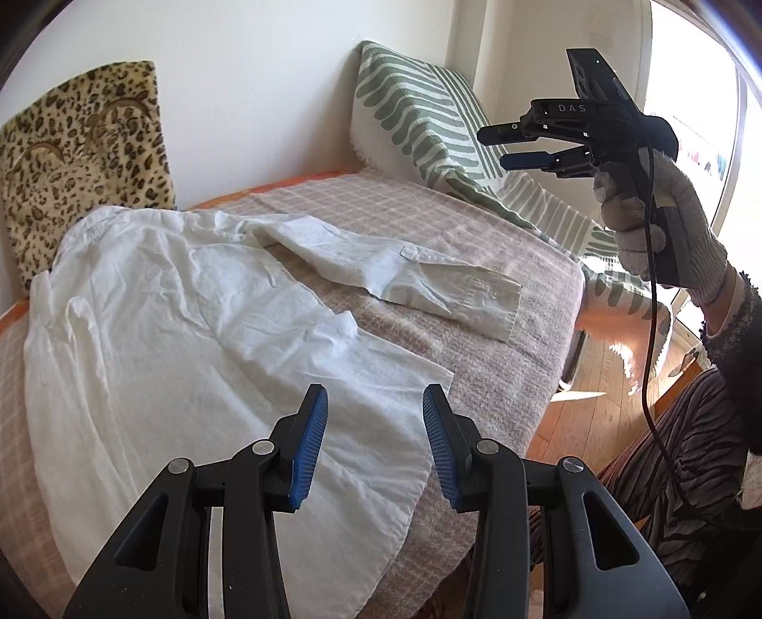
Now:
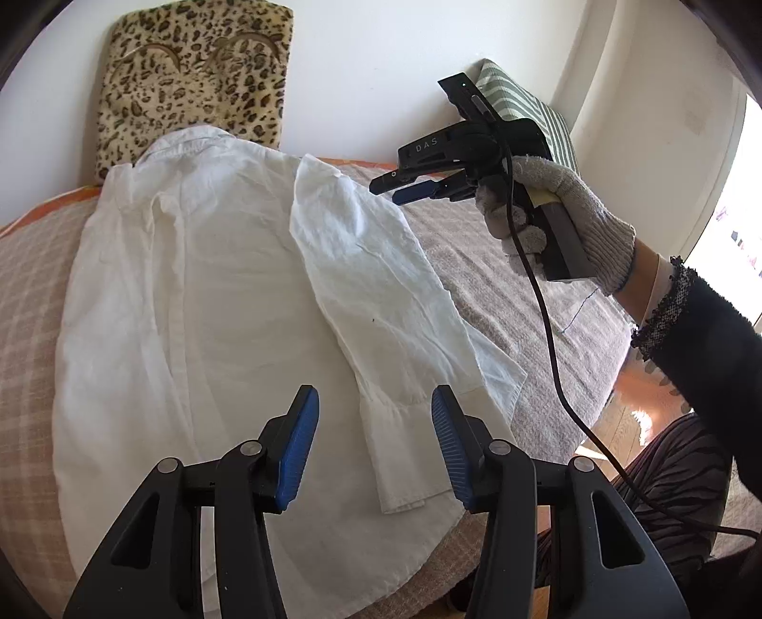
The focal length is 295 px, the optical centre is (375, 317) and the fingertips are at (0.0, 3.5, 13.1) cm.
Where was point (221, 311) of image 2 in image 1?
[141, 404]
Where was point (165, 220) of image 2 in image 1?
[82, 326]
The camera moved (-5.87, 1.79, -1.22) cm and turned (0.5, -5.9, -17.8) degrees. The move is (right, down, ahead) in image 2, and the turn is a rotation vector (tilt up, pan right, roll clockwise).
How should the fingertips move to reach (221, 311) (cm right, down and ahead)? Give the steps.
In image 1: (141, 404)
Lens distortion: too large to triangulate
Depth by eye ≈ 19.4 cm
Right of the camera ≈ -11.2 cm
Down from the camera ≈ -0.4 cm
Offset = (right, down, depth) - fingertips = (-11.2, -0.4, 19.4) - (0.0, 3.5, 13.1) = (-11.2, -3.9, 6.3) cm
If I closed now, would that point be between the fingertips? no
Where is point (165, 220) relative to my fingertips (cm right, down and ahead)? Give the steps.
In image 1: (82, 326)
Lens distortion: too large to triangulate
Depth by eye ≈ 23.1 cm
Right of the camera ≈ -21.1 cm
Down from the camera ≈ -9.8 cm
Offset = (right, down, depth) - fingertips = (-21.1, -9.8, 23.1) - (0.0, 3.5, 13.1) = (-21.1, -13.3, 10.0) cm
If I closed now, would that point be between the fingertips? no
